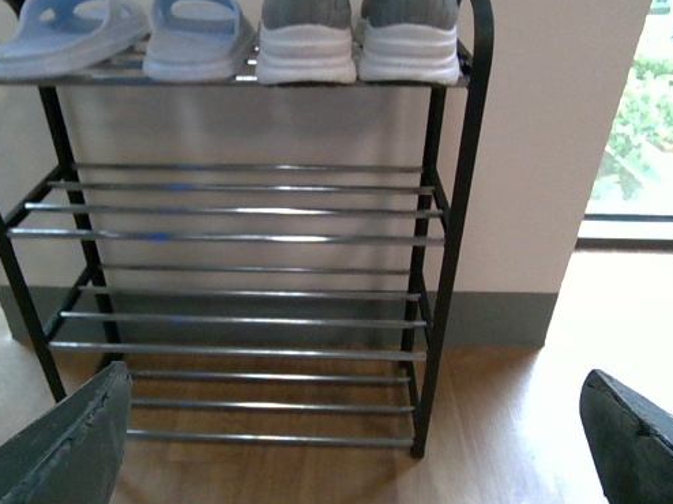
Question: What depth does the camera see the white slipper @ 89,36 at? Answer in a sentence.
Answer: From the viewpoint of this photo, the white slipper @ 89,36 is 48.7 centimetres away.

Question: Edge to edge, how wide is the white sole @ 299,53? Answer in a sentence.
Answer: The width across the white sole @ 299,53 works out to 4.5 centimetres.

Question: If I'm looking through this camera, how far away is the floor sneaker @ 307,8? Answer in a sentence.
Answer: The floor sneaker @ 307,8 lies at roughly 44.9 centimetres from the camera.

